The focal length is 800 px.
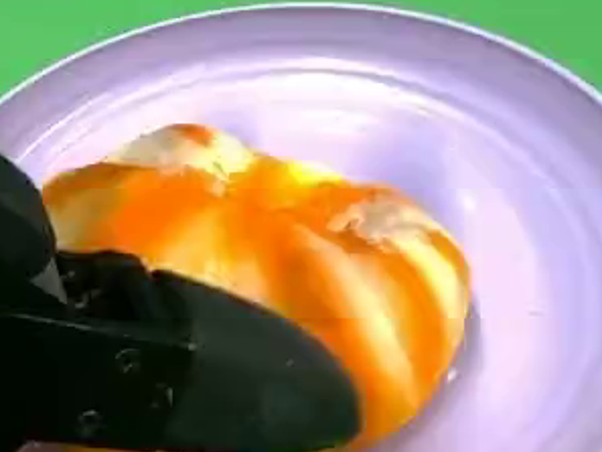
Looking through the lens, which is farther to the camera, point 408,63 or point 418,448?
point 408,63

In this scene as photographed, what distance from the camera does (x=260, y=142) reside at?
253 millimetres

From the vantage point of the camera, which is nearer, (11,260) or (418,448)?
(11,260)

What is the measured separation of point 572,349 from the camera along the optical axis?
0.634 feet

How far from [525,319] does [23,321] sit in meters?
0.135

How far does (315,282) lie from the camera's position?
16.1cm

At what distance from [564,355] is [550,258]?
31 millimetres

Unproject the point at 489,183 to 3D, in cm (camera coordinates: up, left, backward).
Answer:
(1.3, -5.4, -23.7)

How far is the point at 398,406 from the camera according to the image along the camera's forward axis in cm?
16.8

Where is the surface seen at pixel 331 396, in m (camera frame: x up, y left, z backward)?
(-0.027, -0.004, -0.131)

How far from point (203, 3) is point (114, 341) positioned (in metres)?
0.255

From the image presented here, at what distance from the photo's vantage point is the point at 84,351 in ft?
0.339

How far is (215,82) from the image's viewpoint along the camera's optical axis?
0.273 m

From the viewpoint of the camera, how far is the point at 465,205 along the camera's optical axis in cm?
23.0

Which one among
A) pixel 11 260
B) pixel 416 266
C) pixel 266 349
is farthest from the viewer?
pixel 416 266

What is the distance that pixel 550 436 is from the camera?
175 millimetres

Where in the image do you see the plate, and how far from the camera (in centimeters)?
(570, 244), 21.7 centimeters

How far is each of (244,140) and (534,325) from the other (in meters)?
0.104

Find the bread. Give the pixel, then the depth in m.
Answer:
[268,276], 0.159 m
